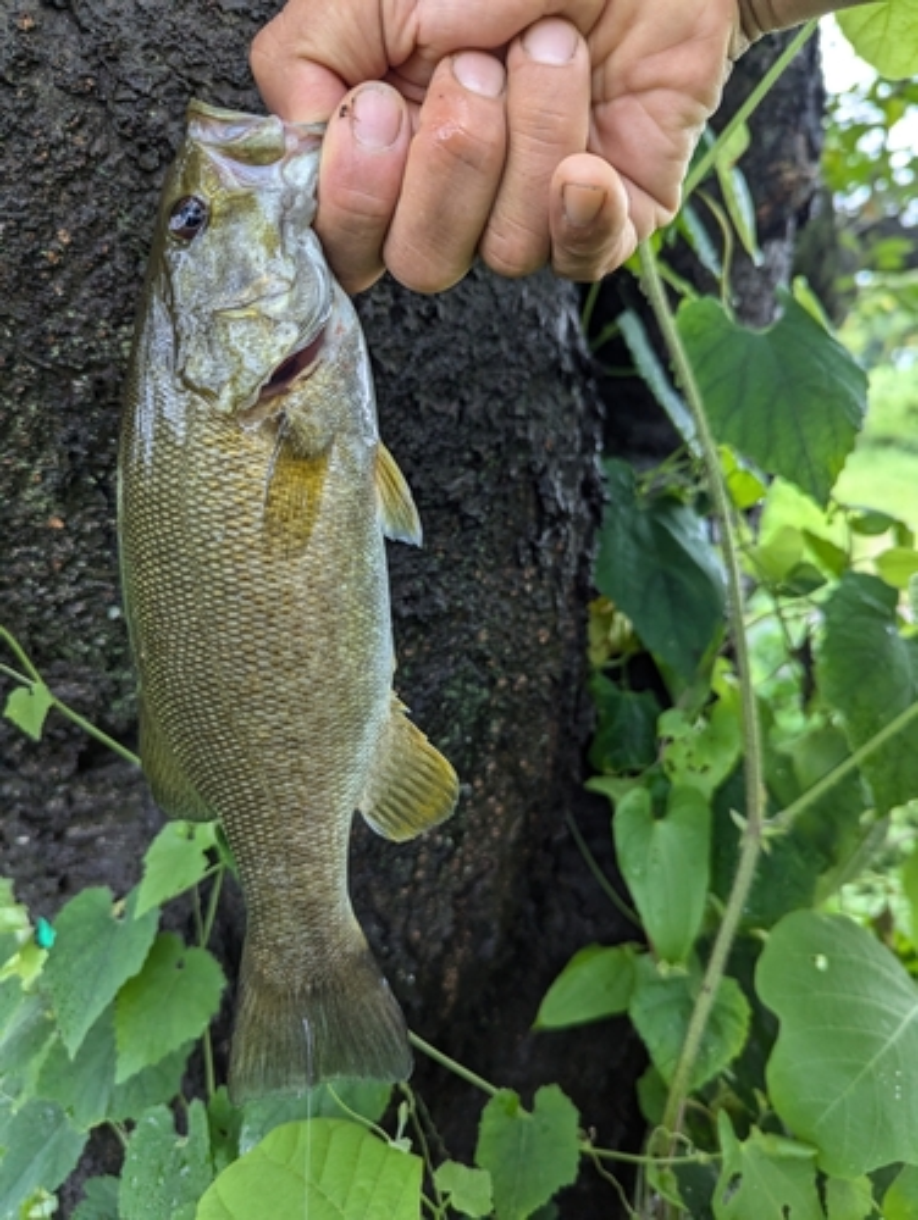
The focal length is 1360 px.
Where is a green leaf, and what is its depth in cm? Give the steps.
Location: (660, 572)
Opposite edges: (614, 462), (697, 669)
Span in the image = √((697 − 614)² + (669 − 462)²) = 223 px
Real span ≈ 6.5 cm
Depth = focal length × real span ÷ span in the image = 1360 × 6.5 ÷ 223 = 39.6 cm
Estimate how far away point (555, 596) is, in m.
0.378
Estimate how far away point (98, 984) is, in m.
0.315
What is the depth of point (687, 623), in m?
0.392
